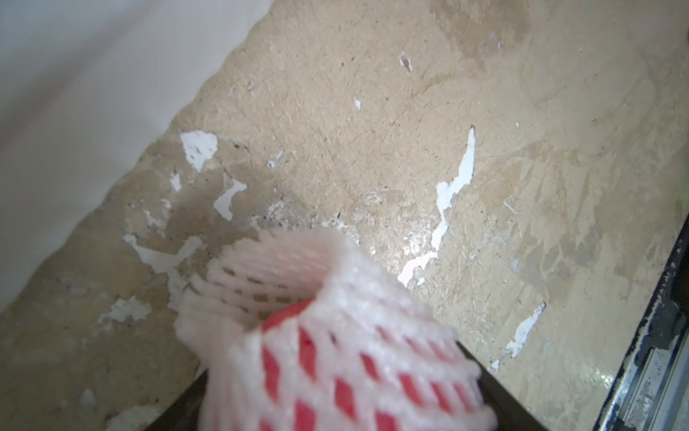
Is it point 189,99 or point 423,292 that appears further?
point 423,292

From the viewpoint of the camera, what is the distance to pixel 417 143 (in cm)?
13.5

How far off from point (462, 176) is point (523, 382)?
123mm

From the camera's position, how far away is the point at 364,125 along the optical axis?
0.412ft

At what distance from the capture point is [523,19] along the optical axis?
6.48 inches

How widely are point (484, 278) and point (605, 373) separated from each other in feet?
0.419

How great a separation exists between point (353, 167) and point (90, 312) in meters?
0.114

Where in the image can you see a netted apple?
(339, 361)

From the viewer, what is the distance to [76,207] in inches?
3.53

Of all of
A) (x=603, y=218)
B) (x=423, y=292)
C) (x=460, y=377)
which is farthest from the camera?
(x=603, y=218)

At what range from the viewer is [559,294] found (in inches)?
6.45

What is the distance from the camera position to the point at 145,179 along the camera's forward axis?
0.096 metres

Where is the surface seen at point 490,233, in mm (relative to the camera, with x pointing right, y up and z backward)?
(87, -10, -148)

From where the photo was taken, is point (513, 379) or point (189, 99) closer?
point (189, 99)

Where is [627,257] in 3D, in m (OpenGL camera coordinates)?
(0.216, -0.030, -0.189)

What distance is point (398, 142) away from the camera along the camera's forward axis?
0.131 metres

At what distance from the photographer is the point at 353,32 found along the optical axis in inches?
4.95

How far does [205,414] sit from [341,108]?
4.61 inches
